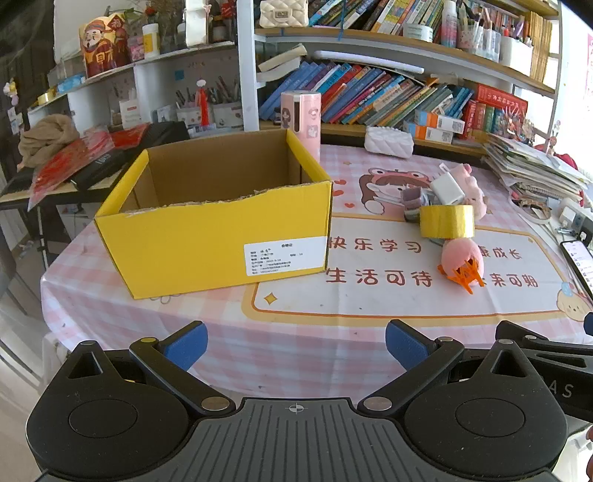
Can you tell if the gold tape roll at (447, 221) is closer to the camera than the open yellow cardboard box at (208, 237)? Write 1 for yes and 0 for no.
0
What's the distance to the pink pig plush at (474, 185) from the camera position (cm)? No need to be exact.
40
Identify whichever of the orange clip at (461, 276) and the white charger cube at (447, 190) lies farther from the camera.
white charger cube
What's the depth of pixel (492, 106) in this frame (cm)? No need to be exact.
64
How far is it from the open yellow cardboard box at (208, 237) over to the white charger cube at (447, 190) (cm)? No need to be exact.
37
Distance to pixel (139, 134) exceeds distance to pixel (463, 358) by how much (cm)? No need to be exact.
60
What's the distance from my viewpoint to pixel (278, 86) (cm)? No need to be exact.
70
